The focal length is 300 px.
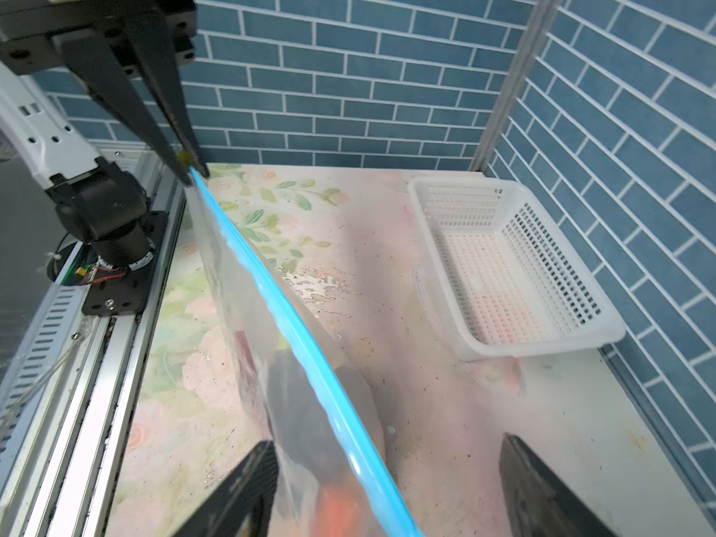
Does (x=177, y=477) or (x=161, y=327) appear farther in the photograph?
(x=161, y=327)

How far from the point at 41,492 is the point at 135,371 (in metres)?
0.12

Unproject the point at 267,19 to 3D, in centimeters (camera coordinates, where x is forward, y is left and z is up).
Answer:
(57.3, 15.7, 41.3)

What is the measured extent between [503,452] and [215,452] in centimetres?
36.7

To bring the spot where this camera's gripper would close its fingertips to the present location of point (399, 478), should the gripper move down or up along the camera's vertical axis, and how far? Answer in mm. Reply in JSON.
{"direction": "down", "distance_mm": 184}

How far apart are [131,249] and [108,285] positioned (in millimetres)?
57

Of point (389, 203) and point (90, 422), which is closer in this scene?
point (90, 422)

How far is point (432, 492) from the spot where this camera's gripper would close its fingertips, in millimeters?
335

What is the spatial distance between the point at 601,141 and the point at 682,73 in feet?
0.41

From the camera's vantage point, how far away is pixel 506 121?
74.6 centimetres

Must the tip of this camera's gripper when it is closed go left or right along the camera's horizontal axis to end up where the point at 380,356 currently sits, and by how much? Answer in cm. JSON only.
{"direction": "right", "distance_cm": 3.0}

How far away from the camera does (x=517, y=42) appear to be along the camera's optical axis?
25.67 inches

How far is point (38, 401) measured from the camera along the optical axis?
37.3 centimetres

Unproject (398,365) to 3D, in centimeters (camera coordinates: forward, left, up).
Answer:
(44.4, -6.2, -13.7)

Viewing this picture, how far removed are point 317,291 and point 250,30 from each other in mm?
461

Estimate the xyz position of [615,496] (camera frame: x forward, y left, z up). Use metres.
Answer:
(0.360, -0.342, -0.282)

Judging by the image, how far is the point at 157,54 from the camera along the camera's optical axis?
173mm

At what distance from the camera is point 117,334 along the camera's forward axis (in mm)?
431

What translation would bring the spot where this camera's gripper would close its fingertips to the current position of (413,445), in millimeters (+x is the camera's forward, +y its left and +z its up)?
(287, -66, -160)

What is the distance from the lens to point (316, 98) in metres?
0.68

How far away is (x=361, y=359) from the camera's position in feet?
1.46

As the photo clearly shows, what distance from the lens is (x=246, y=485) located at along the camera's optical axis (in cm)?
7.5

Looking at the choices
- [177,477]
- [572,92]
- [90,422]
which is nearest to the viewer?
[177,477]

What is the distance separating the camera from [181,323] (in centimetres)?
45.1

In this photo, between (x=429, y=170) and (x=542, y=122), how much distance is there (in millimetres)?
292

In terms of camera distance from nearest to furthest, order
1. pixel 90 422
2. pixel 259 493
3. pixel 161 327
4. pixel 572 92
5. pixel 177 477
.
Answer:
pixel 259 493
pixel 177 477
pixel 90 422
pixel 161 327
pixel 572 92

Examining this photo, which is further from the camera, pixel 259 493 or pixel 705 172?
pixel 705 172
